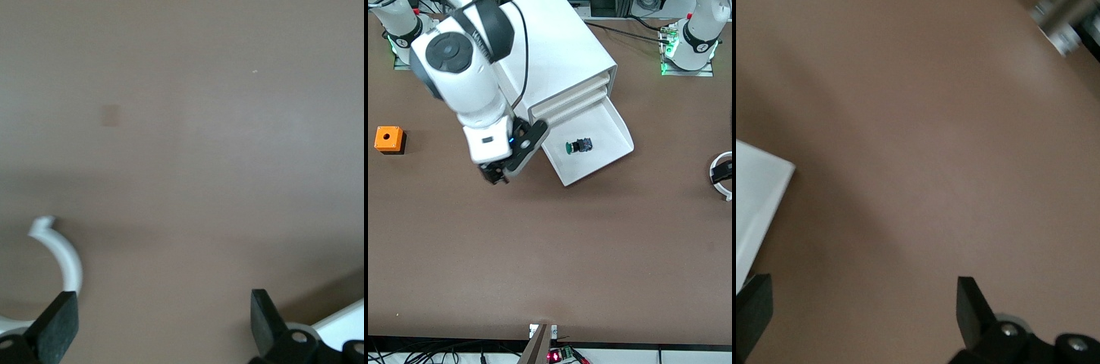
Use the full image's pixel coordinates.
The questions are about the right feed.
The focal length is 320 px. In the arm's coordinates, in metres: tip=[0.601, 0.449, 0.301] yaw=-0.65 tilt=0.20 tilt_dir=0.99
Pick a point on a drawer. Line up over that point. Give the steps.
Drawer: pixel (747, 209)
Spot straight below the gripper: (882, 227)
Error right in the picture ≈ -0.176 m
Error up in the picture ≈ 0.030 m
Picture right, in the arm's axes = (cos(yaw), sin(yaw)) = (cos(-0.65), sin(-0.65)) = (0.796, -0.605)
Picture up, in the arm's axes = (-sin(yaw), cos(yaw)) = (0.605, 0.796)
Move = error right × picture right + error up × picture up = -0.176 × (0.796, -0.605) + 0.030 × (0.605, 0.796) = (-0.122, 0.130) m
New position = tip + move = (0.601, 0.449) + (-0.122, 0.130) = (0.479, 0.579) m
Length of the move = √((-0.122)² + 0.130²) = 0.178 m
Already lined up (within 0.02 m)? 0.178 ≥ 0.02, so no
